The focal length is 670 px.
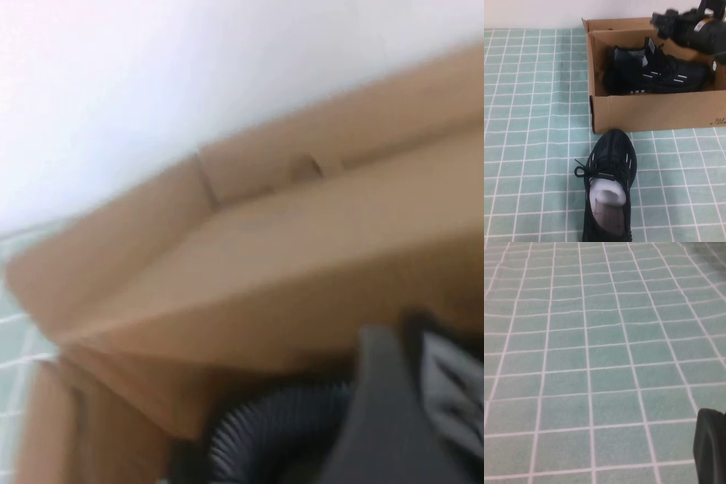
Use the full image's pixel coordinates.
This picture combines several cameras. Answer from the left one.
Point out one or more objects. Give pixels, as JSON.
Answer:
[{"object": "box wall", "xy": [400, 204]}]

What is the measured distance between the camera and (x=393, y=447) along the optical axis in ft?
0.258

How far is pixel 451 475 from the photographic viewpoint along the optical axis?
2.79 inches

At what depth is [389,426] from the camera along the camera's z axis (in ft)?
0.274

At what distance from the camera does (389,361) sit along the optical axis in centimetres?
10.1

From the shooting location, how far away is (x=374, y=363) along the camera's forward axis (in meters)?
0.101
